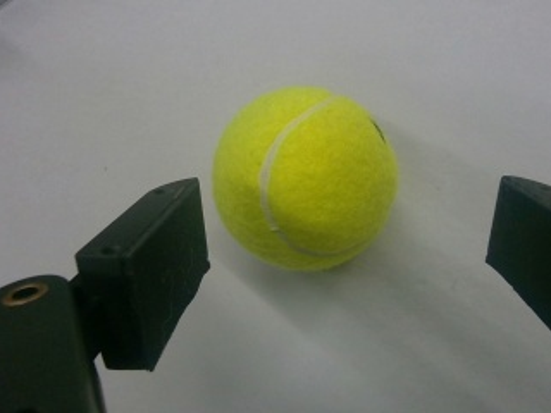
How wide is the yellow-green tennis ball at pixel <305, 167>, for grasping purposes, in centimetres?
I'd estimate 6.0 centimetres.
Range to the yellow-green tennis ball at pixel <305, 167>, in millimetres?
106 millimetres, roughly.
